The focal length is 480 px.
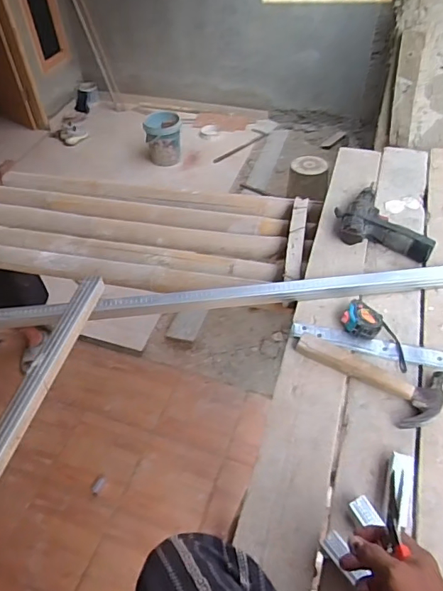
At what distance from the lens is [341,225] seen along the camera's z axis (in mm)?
1041

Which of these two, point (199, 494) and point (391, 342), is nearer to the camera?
point (391, 342)

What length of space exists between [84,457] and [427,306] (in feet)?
6.902

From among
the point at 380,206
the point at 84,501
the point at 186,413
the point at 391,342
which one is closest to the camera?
the point at 391,342

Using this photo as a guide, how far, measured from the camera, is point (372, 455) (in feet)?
2.456

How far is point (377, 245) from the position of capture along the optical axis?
105.1 centimetres

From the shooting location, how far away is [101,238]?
124.7cm

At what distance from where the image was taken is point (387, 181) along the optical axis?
1184 millimetres

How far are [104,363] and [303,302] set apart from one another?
2051 mm

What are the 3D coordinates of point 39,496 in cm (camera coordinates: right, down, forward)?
(-87.5, 96.5, 232.5)

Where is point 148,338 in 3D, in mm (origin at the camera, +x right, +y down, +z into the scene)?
(-426, 250, 2787)

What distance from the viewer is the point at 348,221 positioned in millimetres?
1037

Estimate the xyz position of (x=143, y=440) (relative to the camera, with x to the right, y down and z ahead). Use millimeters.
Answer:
(-390, 719, 2394)

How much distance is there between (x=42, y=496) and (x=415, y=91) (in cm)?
229.7

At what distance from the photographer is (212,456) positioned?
229.9cm

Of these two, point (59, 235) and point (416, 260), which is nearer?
point (416, 260)

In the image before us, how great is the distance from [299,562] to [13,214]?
1.128 m

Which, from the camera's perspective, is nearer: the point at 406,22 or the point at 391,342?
the point at 391,342

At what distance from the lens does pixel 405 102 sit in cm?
129.0

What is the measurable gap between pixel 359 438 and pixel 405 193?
2.225 feet

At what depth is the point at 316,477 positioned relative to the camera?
2.404 feet

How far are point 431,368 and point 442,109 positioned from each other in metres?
0.816

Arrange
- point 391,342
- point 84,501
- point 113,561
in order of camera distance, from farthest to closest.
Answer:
point 84,501 > point 113,561 > point 391,342
